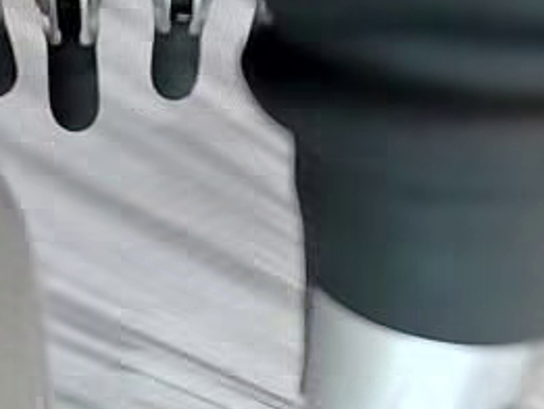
Prompt: How far from the camera would you say the spot at column 119, row 122 is (m)? Round it. Leave out the unit.
Response: 0.62

Prompt: Tell me the distance from the viewpoint to the spot at column 259, row 378. Report lengths in m. Round it. Leave out the unit.
Response: 0.69

Prompt: what is distance of the spot at column 146, row 320 to the camera
Report lengths in m. Round it. Leave out the unit.
Response: 0.61

Prompt: Check: the spot at column 201, row 155 nearer than 0.3 m to camera?
Response: No.

Prompt: what is distance of the spot at column 351, row 197 to the camera
Report lengths in m. Round it. Leave out the unit.
Response: 0.06

